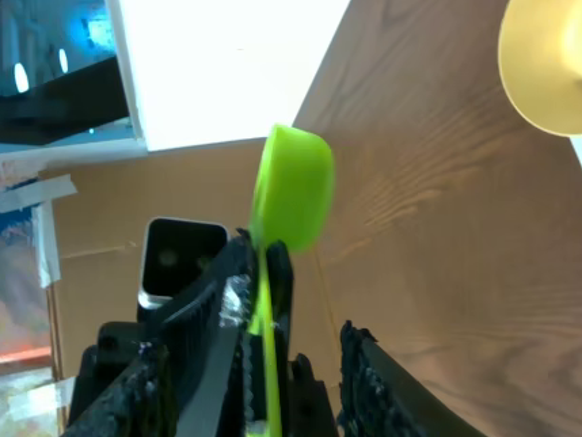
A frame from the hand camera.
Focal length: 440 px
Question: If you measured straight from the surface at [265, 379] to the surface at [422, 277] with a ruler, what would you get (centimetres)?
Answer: 55.9 centimetres.

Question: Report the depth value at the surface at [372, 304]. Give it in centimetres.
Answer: 80.1 centimetres.

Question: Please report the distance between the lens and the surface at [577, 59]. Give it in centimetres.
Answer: 32.3 centimetres.

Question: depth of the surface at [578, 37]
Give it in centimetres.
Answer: 31.9 centimetres.

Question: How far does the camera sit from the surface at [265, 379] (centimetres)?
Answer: 10.9 centimetres.

